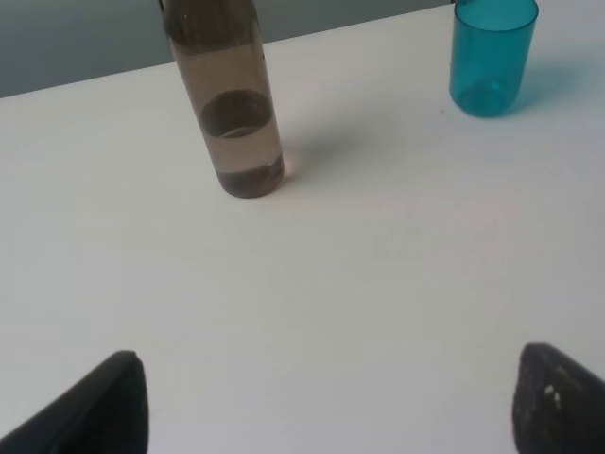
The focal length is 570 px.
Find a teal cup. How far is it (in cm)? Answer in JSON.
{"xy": [492, 57], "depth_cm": 48.0}
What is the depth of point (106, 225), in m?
0.484
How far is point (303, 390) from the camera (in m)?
0.374
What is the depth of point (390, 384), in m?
0.372
